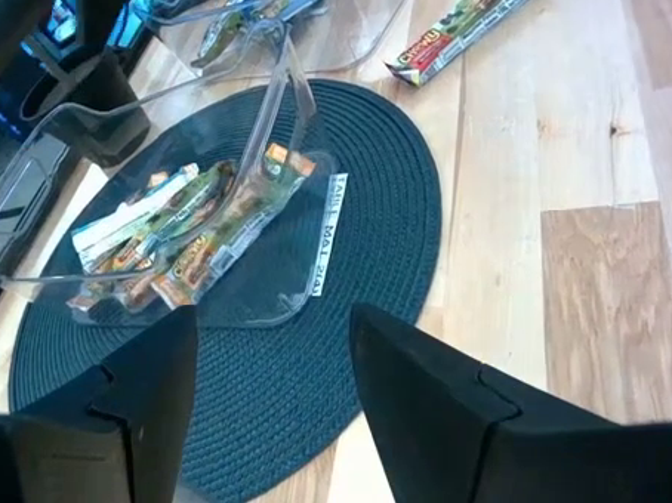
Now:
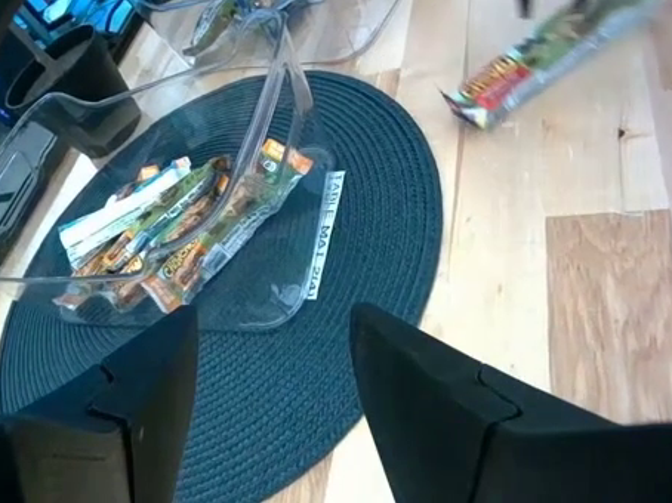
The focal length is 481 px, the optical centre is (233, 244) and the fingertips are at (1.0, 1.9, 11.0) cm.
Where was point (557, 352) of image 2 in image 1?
[552, 340]
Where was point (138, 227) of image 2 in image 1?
[148, 229]
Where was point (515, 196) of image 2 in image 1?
[512, 192]
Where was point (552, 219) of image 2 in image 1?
[547, 214]
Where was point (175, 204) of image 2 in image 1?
[183, 208]
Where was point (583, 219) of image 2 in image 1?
[577, 212]
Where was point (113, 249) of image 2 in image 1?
[123, 251]
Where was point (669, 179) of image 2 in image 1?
[659, 173]
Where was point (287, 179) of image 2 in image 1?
[291, 181]
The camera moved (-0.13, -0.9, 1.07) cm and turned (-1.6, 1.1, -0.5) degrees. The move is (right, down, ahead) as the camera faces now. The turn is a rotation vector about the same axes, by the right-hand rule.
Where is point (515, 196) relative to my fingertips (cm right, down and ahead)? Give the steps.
In image 1: (512, 192)
Lens distortion: small
Without the rotation = (512, 192) rotated by (1.6, -1.1, 0.5) degrees = (501, 181)
Disparity in y = 181 - 196 = -15 px
Pixels from centre = 181 - 244 = -63 px
Depth = (focal length * move down - pixels from centre * move ahead) / disparity = (481 * (-0.9) - (-63) * 1.07) / (-15) = (-432.9 - (-67.41)) / (-15) = -365.49 / (-15) = 24.4 cm
Right of the camera ~ 14.5 cm
Down from the camera ~ -2.5 cm
Offset = (right, down, depth) - fingertips = (14.5, -2.5, 24.4) - (1.0, 1.9, 11.0) = (13.5, -4.4, 13.4) cm
Is that point where the fingertips would close? no
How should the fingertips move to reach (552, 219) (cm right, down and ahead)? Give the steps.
In image 1: (547, 214)
Lens distortion: small
Without the rotation = (547, 214) rotated by (1.6, -1.1, 0.5) degrees = (535, 204)
Disparity in x = 535 - 552 = -17 px
Pixels from centre = 535 - 233 = 302 px
Depth = (focal length * move right - pixels from centre * move ahead) / disparity = (481 * (-0.13) - 302 * 1.07) / (-17) = (-62.53 - 323.14) / (-17) = -385.67 / (-17) = 22.7 cm
Right of the camera ~ 15.3 cm
Down from the camera ~ -1.2 cm
Offset = (right, down, depth) - fingertips = (15.3, -1.2, 22.7) - (1.0, 1.9, 11.0) = (14.3, -3.1, 11.7) cm
Is that point where the fingertips would close? no
